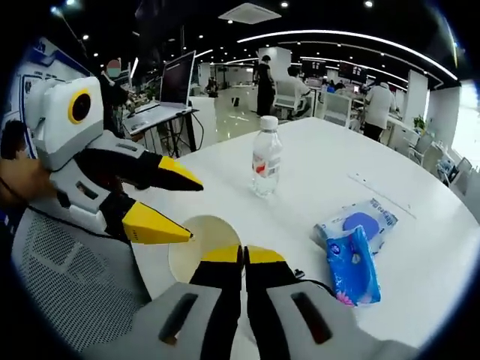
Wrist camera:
the bottle at (267, 145) width estimate: 5.3 cm
the bottle at (267, 145) vs the blue packet at (349, 255) nearer camera: The blue packet
the blue packet at (349, 255) / the bottle at (267, 145) distance: 24.4 cm
